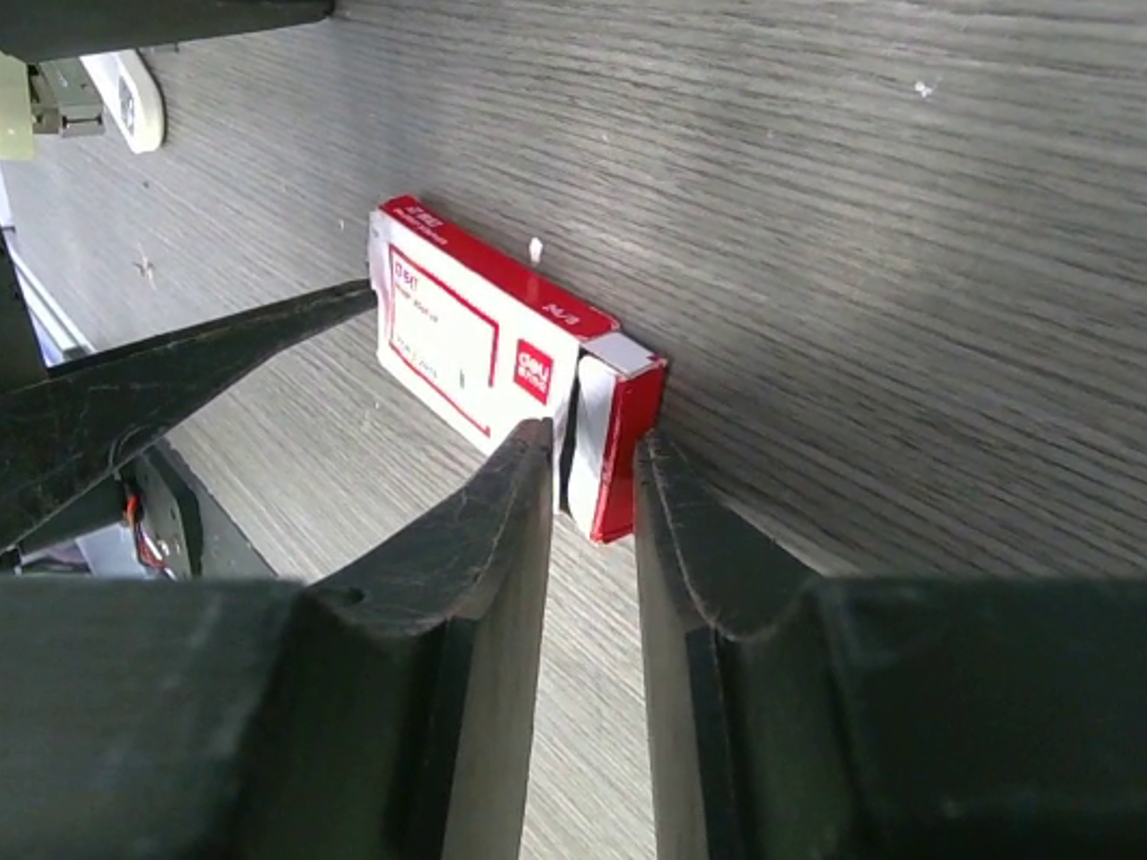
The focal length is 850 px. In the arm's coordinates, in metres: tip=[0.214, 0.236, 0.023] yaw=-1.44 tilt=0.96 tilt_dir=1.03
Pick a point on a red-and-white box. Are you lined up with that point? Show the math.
Red-and-white box: at (495, 346)
Spot straight below the gripper: (590, 442)
Error right in the picture ≈ -0.024 m
Error up in the picture ≈ 0.012 m
Picture right, in the arm's axes = (cos(yaw), sin(yaw)) = (cos(-1.44), sin(-1.44)) = (0.130, -0.991)
Picture up, in the arm's axes = (-sin(yaw), cos(yaw)) = (0.991, 0.130)
Move = error right × picture right + error up × picture up = -0.024 × (0.130, -0.991) + 0.012 × (0.991, 0.130) = (0.009, 0.025) m
Target = tip + move = (0.214, 0.236) + (0.009, 0.025) = (0.223, 0.261) m
Length of the move = √(0.009² + 0.025²) = 0.027 m
Lined up (within 0.02 m)? 0.027 ≥ 0.02, so no
